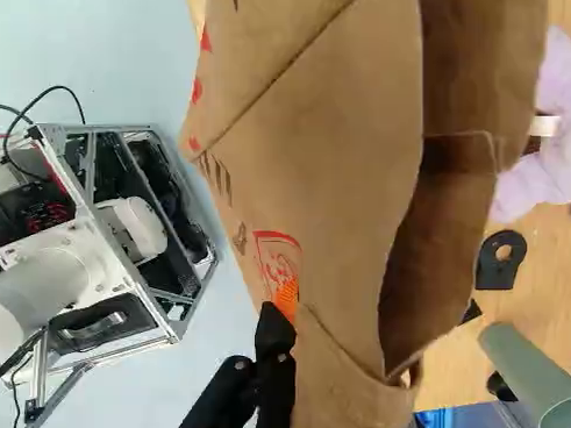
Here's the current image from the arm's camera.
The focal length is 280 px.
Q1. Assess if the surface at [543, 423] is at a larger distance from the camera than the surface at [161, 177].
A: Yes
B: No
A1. B

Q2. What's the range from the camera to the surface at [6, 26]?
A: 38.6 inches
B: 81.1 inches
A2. A

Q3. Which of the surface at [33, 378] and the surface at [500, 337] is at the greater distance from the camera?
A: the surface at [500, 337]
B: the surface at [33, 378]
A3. B

